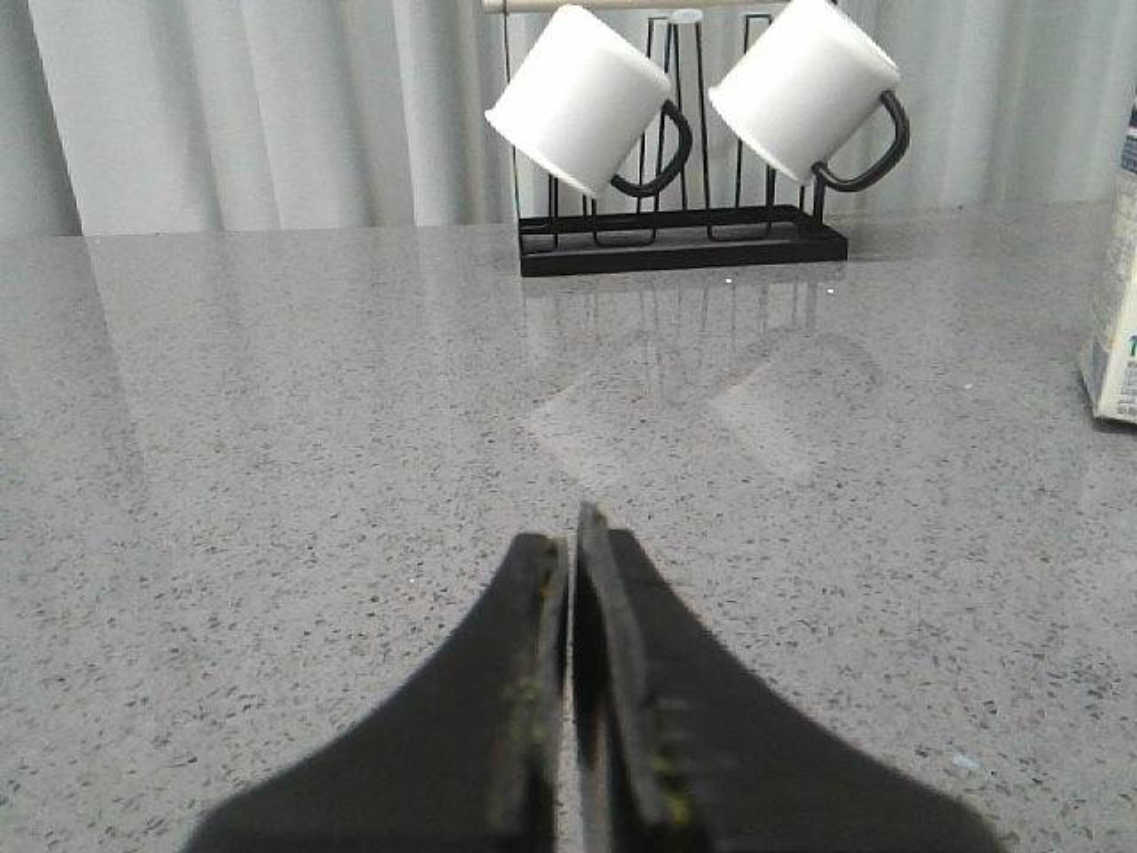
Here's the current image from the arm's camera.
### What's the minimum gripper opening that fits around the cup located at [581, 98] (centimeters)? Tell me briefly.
Around 8.6 cm, I'd say.

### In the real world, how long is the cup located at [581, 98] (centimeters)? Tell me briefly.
Approximately 12.3 cm.

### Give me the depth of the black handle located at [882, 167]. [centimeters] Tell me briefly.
That's 54.5 cm.

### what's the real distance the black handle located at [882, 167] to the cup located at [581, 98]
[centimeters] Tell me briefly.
They're about 19.2 cm apart.

